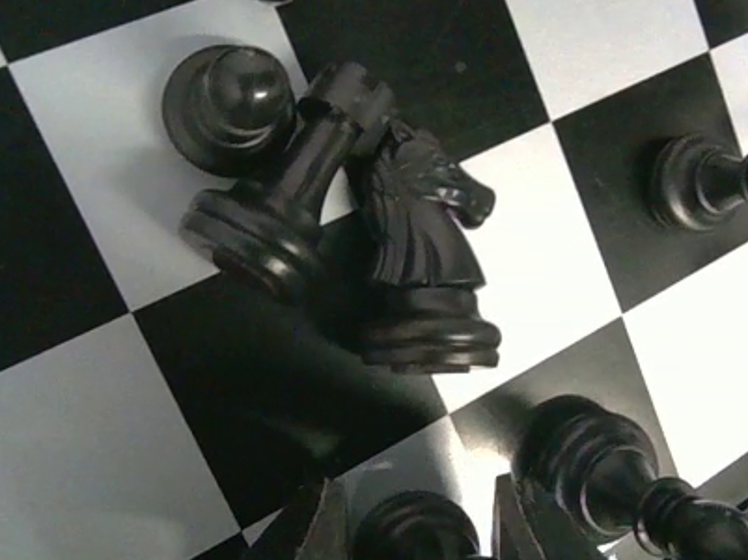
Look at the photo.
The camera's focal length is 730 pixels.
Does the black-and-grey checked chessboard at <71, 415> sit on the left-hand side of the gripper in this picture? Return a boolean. true
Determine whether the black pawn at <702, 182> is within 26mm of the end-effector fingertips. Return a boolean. false
